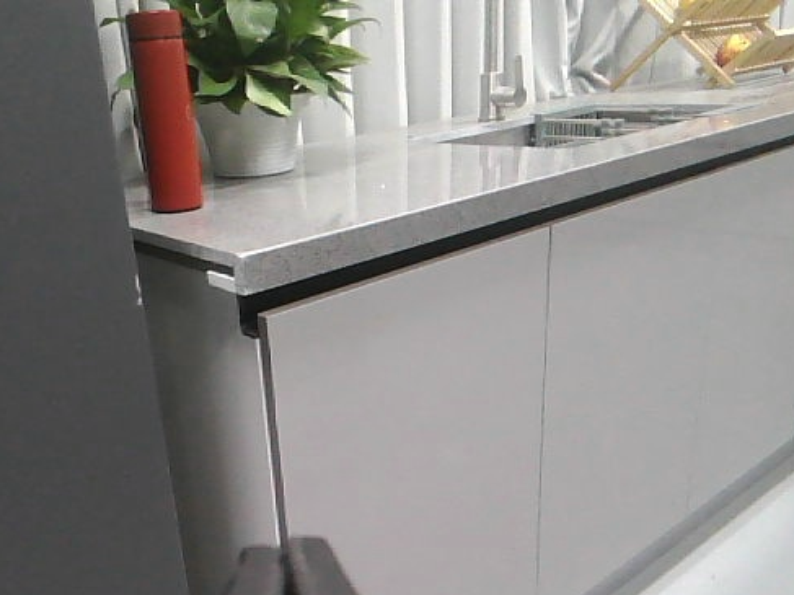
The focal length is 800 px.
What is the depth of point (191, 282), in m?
0.86
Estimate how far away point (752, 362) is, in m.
1.57
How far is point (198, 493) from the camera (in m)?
1.02
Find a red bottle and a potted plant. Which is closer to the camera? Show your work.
Red bottle: pixel (163, 111), depth ≈ 92.6 cm
Potted plant: pixel (247, 74), depth ≈ 104.0 cm
Comparison: 92.6 < 104.0
Answer: red bottle
